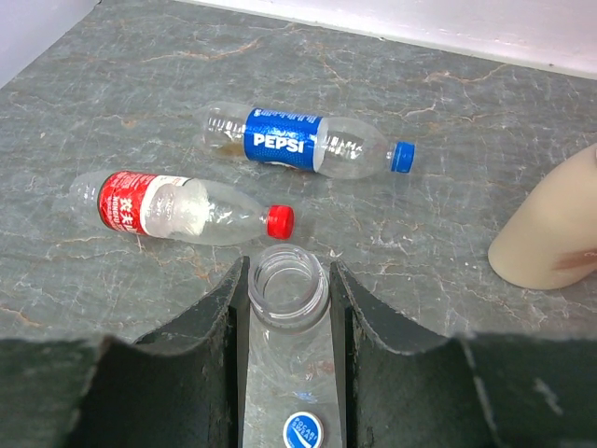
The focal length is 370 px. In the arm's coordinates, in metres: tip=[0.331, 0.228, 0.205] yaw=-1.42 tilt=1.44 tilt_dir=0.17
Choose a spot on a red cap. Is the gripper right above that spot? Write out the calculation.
Red cap: pixel (281, 215)
Going straight down, the gripper lands at: (291, 268)
Gap right in the picture ≈ -0.028 m
Gap up in the picture ≈ 0.120 m
Picture right, in the arm's axes = (cos(yaw), sin(yaw)) = (cos(-1.42), sin(-1.42)) = (0.150, -0.989)
Picture up, in the arm's axes = (-sin(yaw), cos(yaw)) = (0.989, 0.150)
Move = gap right * picture right + gap up * picture up = -0.028 * (0.150, -0.989) + 0.120 * (0.989, 0.150) = (0.114, 0.046) m
New position = tip + move = (0.331, 0.228) + (0.114, 0.046) = (0.445, 0.274) m
Length of the move = sqrt(0.114^2 + 0.046^2) = 0.123 m
Lined up (within 0.02 m)? 0.123 >= 0.02, so no
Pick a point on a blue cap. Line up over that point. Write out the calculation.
Blue cap: pixel (403, 159)
Going straight down, the gripper lands at: (291, 268)
Gap right in the picture ≈ 0.091 m
Gap up in the picture ≈ 0.176 m
Picture right, in the arm's axes = (cos(yaw), sin(yaw)) = (cos(-1.42), sin(-1.42)) = (0.150, -0.989)
Picture up, in the arm's axes = (-sin(yaw), cos(yaw)) = (0.989, 0.150)
Move = gap right * picture right + gap up * picture up = 0.091 * (0.150, -0.989) + 0.176 * (0.989, 0.150) = (0.188, -0.064) m
New position = tip + move = (0.331, 0.228) + (0.188, -0.064) = (0.519, 0.164) m
Length of the move = sqrt(0.188^2 + (-0.064)^2) = 0.199 m
Lined up to begin with (within 0.02 m)? 0.199 >= 0.02, so no
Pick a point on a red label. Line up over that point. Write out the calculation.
Red label: pixel (125, 187)
Going straight down, the gripper lands at: (291, 268)
Gap right in the picture ≈ -0.178 m
Gap up in the picture ≈ 0.153 m
Picture right, in the arm's axes = (cos(yaw), sin(yaw)) = (cos(-1.42), sin(-1.42)) = (0.150, -0.989)
Picture up, in the arm's axes = (-sin(yaw), cos(yaw)) = (0.989, 0.150)
Move = gap right * picture right + gap up * picture up = -0.178 * (0.150, -0.989) + 0.153 * (0.989, 0.150) = (0.125, 0.199) m
New position = tip + move = (0.331, 0.228) + (0.125, 0.199) = (0.456, 0.427) m
Length of the move = sqrt(0.125^2 + 0.199^2) = 0.235 m
Lined up to begin with (within 0.02 m)? 0.235 >= 0.02, so no
